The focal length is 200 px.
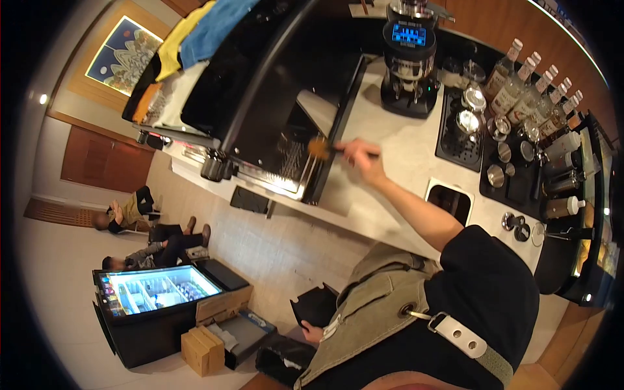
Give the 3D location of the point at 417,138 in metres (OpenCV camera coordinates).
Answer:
(0.316, -0.190, 0.576)

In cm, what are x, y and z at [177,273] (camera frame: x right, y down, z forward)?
(-132.3, 71.0, 140.4)

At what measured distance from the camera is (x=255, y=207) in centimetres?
81.6

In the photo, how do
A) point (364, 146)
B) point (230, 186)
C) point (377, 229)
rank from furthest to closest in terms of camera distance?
point (230, 186)
point (377, 229)
point (364, 146)

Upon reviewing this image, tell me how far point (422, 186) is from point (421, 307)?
45.3cm

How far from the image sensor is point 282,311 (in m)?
1.58

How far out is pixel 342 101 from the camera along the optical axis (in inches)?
21.24

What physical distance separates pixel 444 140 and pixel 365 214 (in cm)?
36.7

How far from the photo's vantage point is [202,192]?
2149 mm

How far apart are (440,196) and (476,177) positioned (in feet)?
0.56

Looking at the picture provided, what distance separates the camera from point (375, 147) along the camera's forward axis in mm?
414

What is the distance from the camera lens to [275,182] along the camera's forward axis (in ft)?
1.86

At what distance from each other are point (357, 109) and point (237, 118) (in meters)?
0.51

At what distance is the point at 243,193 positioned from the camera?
0.85 meters

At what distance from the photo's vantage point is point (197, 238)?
7.097 ft

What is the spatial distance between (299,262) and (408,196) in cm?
135.4

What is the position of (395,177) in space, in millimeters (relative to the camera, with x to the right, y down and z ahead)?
(237, -59, 599)

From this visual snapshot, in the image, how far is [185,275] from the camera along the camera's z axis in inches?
59.62

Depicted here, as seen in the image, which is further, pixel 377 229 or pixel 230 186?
pixel 230 186

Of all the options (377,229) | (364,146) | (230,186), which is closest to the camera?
(364,146)

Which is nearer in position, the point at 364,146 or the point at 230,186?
the point at 364,146

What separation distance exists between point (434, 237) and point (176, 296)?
5.733 ft
